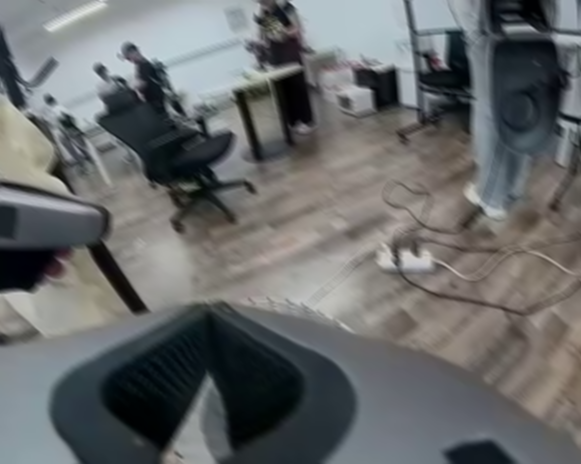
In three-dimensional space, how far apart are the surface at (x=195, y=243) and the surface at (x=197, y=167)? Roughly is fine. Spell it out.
Forty-seven centimetres.
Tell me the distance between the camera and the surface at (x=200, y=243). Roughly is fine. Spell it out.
One hundred forty-seven centimetres.
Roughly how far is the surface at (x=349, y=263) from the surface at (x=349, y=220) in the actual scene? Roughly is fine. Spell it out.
Thirty-one centimetres.
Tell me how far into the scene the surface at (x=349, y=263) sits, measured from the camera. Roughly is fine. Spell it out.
One hundred nineteen centimetres.
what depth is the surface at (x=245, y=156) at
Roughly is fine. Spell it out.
Two hundred forty-eight centimetres.
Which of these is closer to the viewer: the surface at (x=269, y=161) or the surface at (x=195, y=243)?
The surface at (x=195, y=243).
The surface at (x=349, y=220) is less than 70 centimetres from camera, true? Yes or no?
No.
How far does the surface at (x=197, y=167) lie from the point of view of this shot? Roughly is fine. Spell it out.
One hundred thirty-eight centimetres.
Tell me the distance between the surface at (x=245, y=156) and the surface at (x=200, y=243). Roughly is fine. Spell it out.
One hundred thirty-two centimetres.
